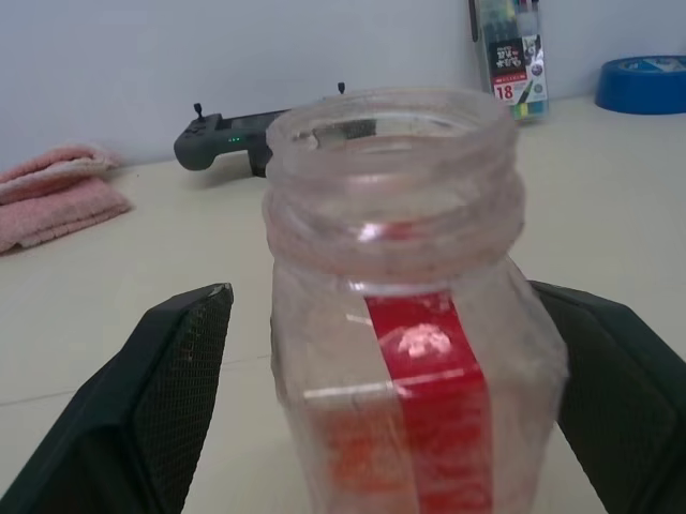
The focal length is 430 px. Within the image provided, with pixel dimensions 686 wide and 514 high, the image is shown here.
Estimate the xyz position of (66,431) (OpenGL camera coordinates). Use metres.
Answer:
(-0.037, -0.023, -0.056)

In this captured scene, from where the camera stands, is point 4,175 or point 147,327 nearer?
point 147,327

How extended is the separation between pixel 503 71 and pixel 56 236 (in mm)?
518

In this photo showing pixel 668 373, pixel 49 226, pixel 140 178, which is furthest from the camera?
pixel 140 178

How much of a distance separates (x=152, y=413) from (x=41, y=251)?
1.366ft

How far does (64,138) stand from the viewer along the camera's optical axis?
52.6cm

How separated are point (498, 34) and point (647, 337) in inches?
20.82

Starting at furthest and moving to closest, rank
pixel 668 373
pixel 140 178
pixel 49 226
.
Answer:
pixel 140 178
pixel 49 226
pixel 668 373

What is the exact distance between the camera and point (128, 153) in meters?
0.547

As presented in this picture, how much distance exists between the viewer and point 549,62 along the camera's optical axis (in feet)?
1.889

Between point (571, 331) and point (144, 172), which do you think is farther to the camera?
point (144, 172)

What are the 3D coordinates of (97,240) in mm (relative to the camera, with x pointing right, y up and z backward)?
(-232, 17, -395)

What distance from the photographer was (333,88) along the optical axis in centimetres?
54.8

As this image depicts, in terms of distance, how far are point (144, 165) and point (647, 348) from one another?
1.966 ft

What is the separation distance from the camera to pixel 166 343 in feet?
0.222

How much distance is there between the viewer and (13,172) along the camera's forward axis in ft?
1.565

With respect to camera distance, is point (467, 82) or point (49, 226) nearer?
point (49, 226)

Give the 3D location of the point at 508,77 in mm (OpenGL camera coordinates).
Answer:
(197, 216, -501)

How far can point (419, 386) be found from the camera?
0.224 ft

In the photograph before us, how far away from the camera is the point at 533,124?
1.730ft

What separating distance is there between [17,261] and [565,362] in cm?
45.1

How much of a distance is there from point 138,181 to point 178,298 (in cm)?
48.8

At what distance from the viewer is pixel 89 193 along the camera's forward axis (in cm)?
44.2
